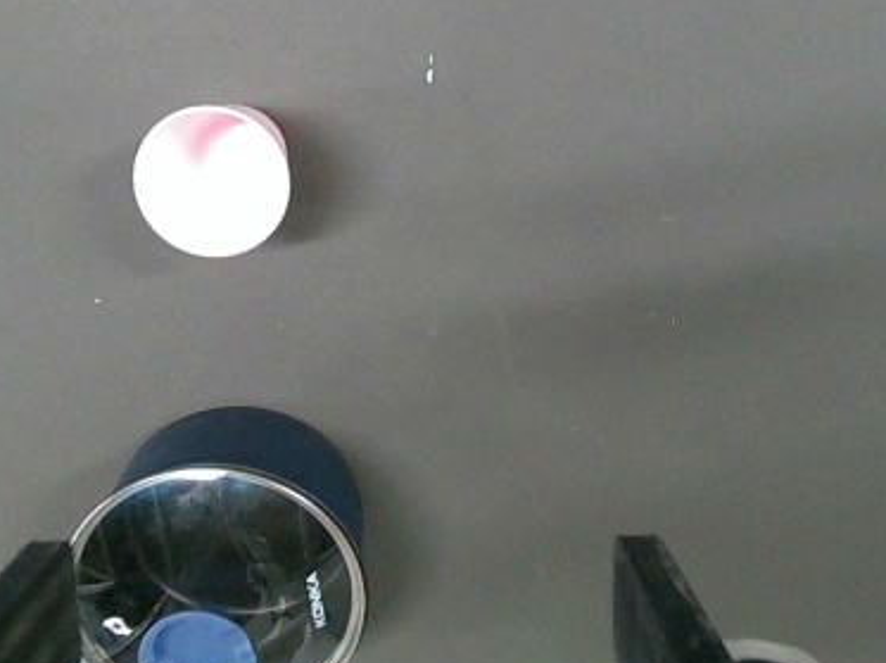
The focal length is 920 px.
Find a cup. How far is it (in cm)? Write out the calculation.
Position in the image: (214, 184)
Opposite edges: (134, 181), (290, 181)
Apparent size = 290 − 134 = 156 px
Physical size ≈ 7.9 cm
Depth = focal length × physical size / apparent size = 920 × 7.9 / 156 = 46.6 cm
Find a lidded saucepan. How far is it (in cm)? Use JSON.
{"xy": [224, 583], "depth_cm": 53.2}
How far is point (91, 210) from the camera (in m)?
0.541
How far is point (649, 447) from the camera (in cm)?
58.9
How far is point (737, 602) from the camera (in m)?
0.623
